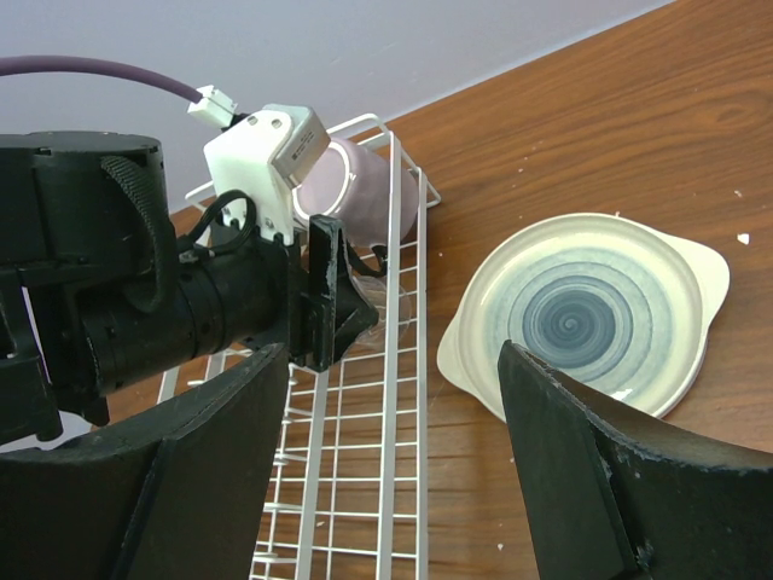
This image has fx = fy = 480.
To reach the dish rack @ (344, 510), the hand has to go left.
Looking down the gripper's axis, the fingertips are behind the dish rack by 43 millimeters.
Seen from the wrist camera, the cream plate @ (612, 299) is offset from the fingertips by 170 millimeters right.
